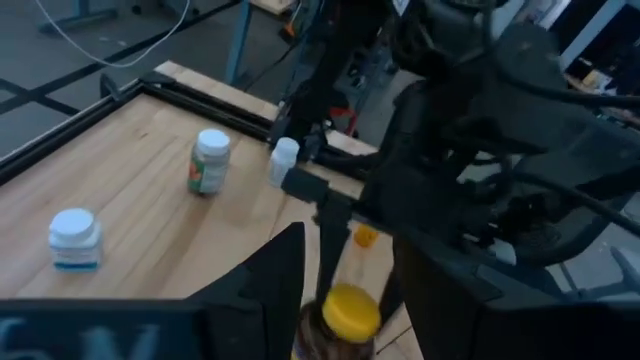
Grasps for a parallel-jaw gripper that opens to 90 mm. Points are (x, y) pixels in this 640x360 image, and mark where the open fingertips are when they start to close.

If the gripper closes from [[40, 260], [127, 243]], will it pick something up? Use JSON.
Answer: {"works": false, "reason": "slips"}

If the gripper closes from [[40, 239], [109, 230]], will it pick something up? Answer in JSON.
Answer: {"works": true}

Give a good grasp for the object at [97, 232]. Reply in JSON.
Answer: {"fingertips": [[31, 240], [116, 232]]}

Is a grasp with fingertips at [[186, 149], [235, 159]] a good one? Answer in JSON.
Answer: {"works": true}

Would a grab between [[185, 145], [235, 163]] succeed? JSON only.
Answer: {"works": true}

